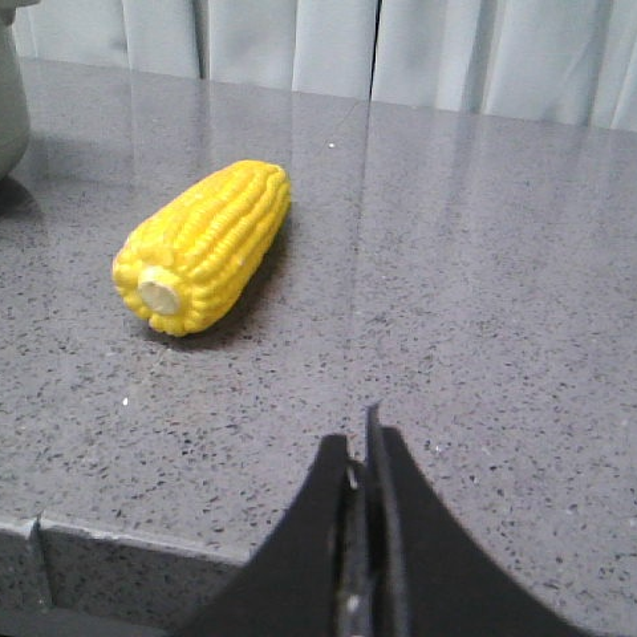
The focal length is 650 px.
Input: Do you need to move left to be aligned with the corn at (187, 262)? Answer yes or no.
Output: yes
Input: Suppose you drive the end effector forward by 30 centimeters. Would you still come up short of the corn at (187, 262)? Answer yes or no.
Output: no
